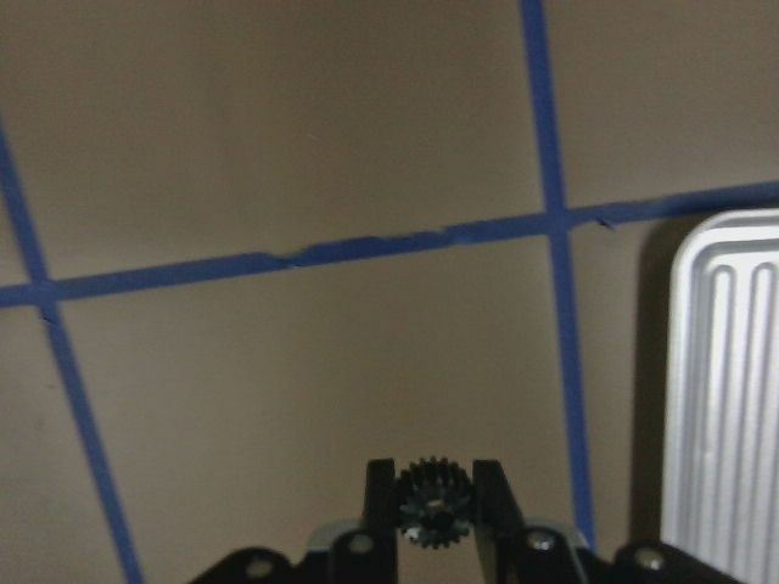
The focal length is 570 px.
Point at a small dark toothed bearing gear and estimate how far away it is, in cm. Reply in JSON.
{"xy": [433, 489], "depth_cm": 14.8}
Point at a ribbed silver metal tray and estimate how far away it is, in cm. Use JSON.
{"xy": [721, 473], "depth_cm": 28.9}
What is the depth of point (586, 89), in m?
0.245
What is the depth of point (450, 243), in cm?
26.0
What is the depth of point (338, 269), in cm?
26.2
